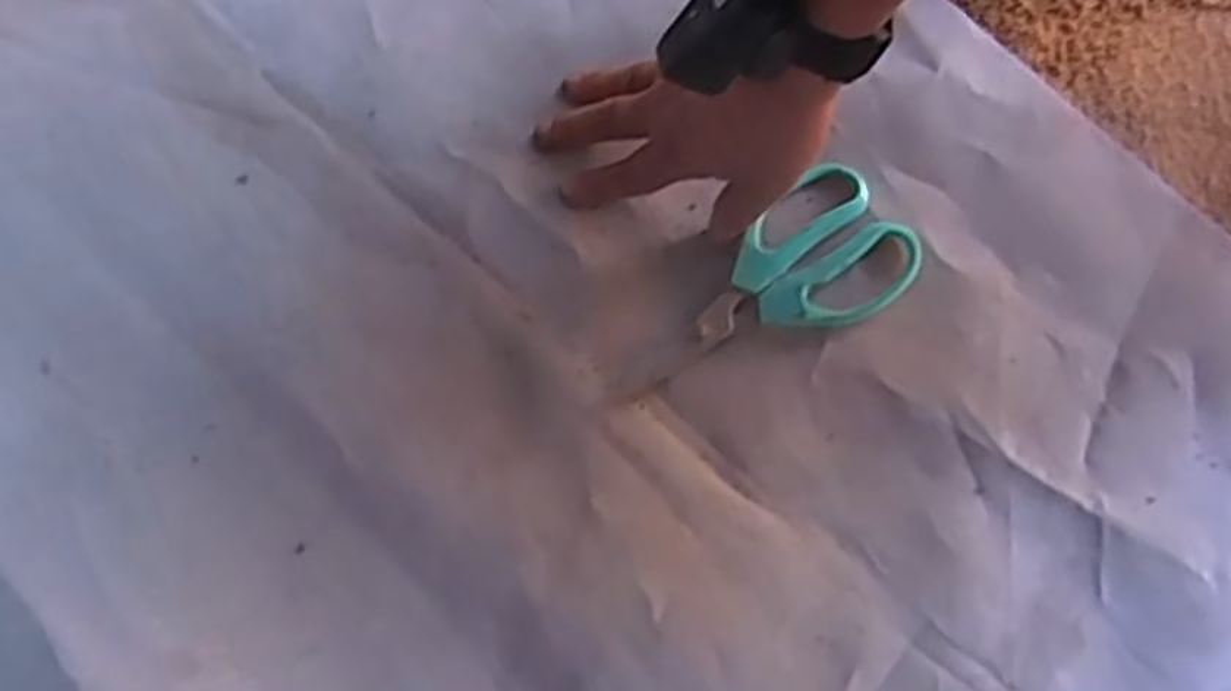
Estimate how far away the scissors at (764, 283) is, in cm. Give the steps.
Opposite edges: (612, 403), (858, 170)
Actual span across the view ≈ 18.3 cm
Apparent span = √((858 - 612)² + (403 - 170)²) = 339 px
Focal length ≈ 1020 px
Distance = focal length × actual span / apparent span = 1020 × 18.3 / 339 = 55.1 cm
